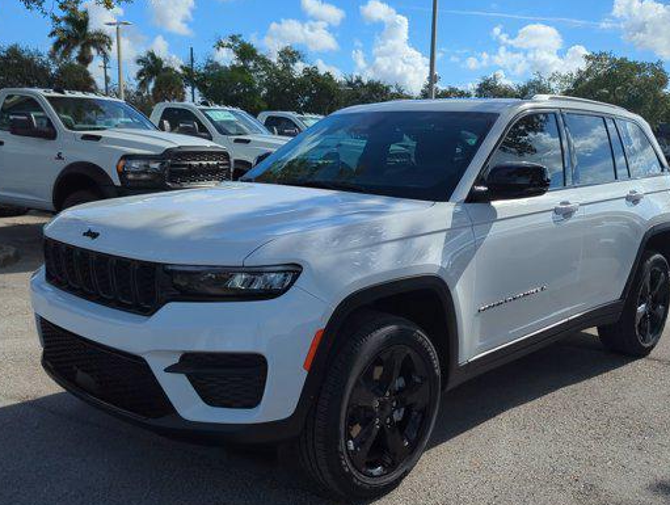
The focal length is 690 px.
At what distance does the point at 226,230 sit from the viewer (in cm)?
283

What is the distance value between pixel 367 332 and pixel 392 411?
0.47 m

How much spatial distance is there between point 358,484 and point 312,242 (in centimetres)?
108

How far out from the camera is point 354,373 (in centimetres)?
281

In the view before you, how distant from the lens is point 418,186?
3.61 metres

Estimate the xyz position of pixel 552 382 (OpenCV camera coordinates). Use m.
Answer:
(1.51, 0.90, 4.74)

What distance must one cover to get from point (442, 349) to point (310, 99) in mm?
48714

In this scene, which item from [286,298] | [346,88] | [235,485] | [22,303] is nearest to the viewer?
[286,298]

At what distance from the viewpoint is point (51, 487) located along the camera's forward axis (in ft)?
10.4

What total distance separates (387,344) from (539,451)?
1303 mm

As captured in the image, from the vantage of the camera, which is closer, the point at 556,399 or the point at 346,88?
the point at 556,399

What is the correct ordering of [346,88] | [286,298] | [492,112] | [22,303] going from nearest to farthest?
[286,298] → [492,112] → [22,303] → [346,88]

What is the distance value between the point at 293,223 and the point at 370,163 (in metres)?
1.18

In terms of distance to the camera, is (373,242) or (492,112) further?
(492,112)

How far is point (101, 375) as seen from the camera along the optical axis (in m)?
2.97

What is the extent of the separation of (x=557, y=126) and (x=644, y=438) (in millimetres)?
1935

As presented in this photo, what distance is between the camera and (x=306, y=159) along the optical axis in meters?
4.31

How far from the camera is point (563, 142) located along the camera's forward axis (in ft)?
14.3

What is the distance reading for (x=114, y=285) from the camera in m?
2.93

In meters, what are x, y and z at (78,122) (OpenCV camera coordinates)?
(-3.44, -1.74, 9.28)

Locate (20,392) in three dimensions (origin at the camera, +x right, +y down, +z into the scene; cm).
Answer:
(-197, 88, 429)

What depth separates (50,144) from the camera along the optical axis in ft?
29.7

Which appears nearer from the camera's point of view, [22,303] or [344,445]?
[344,445]
